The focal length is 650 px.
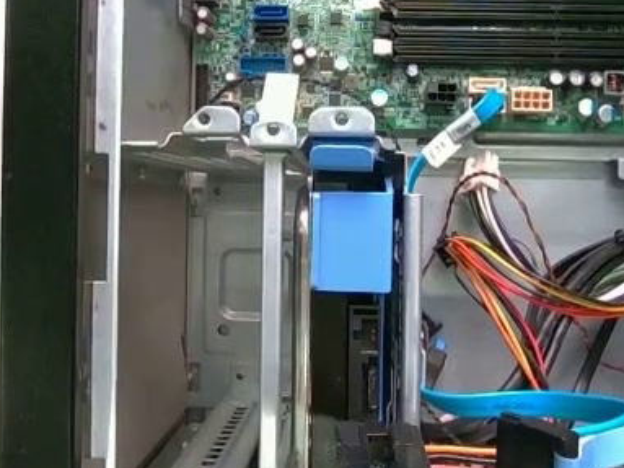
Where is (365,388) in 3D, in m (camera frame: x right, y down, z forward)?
(0.015, 0.042, 0.177)

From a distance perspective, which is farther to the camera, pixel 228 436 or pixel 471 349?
pixel 471 349

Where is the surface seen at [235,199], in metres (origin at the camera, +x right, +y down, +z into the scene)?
(-0.039, -0.018, 0.329)

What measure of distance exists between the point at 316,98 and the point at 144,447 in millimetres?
169

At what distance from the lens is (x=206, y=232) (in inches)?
13.01

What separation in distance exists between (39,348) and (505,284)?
17.8 centimetres

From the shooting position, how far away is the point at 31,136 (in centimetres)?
15.8

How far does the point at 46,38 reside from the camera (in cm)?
15.7

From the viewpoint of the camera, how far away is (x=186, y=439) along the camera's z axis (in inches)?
11.29

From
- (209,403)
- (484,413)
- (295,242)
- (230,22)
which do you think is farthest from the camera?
(209,403)

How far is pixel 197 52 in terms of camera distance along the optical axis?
1.021 feet

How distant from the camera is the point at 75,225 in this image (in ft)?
0.523

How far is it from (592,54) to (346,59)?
0.379ft

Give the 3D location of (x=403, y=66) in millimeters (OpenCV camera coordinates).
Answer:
(44, -80, 303)

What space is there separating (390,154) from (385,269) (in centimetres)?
3.1

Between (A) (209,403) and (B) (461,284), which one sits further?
(A) (209,403)

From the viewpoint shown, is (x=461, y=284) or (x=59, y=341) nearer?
(x=59, y=341)

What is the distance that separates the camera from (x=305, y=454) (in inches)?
7.07

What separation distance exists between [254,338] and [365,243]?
0.572ft

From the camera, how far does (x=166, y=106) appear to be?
10.98 inches

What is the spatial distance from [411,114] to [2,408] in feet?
0.701

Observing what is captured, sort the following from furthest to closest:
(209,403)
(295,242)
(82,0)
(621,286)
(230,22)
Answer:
1. (209,403)
2. (230,22)
3. (621,286)
4. (295,242)
5. (82,0)

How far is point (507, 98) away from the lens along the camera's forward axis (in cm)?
29.6
